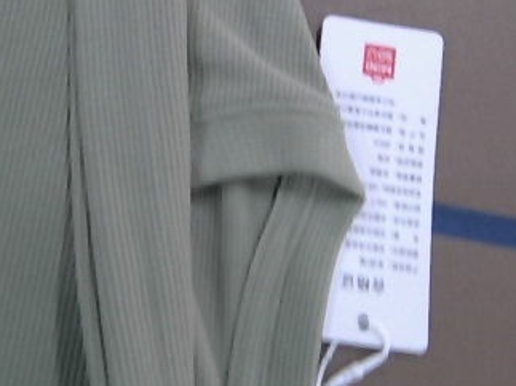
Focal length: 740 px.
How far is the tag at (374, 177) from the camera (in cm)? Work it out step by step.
Real size ≈ 10.2 cm
Edge pixels: (366, 346), (383, 24)
Apparent size = √((383 - 366)² + (346 - 24)²) = 322 px
Depth = focal length · real size / apparent size = 740 · 10.2 / 322 = 23.4 cm
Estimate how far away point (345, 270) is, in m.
0.222
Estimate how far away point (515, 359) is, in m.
0.224
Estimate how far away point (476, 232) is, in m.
0.231
